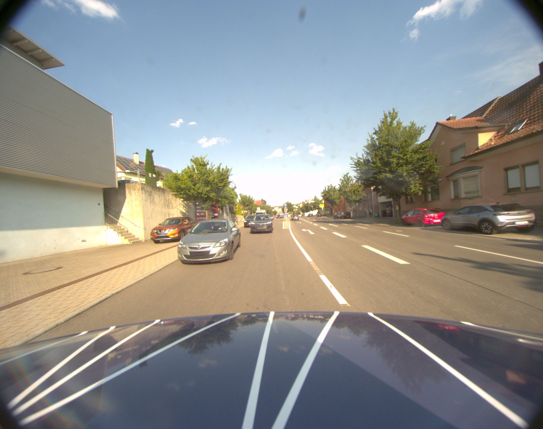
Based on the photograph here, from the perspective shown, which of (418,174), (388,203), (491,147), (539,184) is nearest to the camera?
(539,184)

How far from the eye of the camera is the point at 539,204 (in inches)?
401

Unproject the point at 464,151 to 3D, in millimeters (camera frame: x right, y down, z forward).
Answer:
(14795, -5020, 14687)

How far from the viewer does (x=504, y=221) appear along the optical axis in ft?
29.7

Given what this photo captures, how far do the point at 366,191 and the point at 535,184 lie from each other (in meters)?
26.7

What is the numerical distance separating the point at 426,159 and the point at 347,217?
23.9m

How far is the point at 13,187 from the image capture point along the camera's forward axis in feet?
28.9

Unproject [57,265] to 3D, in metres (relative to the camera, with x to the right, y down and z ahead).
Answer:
(-8.67, 1.98, 7.67)

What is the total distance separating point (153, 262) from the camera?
7.27m

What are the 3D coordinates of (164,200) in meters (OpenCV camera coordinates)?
(-9.73, -1.41, 17.12)

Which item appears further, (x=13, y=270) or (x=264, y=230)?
(x=264, y=230)

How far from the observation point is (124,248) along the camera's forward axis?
11827 millimetres

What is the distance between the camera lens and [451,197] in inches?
634

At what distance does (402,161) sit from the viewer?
1581 cm

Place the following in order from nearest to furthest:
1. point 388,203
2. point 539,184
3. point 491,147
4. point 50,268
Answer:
1. point 50,268
2. point 539,184
3. point 491,147
4. point 388,203

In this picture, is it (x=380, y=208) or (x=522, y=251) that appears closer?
(x=522, y=251)

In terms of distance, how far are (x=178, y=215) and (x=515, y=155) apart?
2481cm

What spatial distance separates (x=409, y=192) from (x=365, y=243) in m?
10.4

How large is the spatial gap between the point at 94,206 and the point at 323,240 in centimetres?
1499

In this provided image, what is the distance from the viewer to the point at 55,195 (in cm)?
1041

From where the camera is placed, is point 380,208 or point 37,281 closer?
point 37,281

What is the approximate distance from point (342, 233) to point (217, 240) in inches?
425

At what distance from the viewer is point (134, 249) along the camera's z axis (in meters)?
11.2
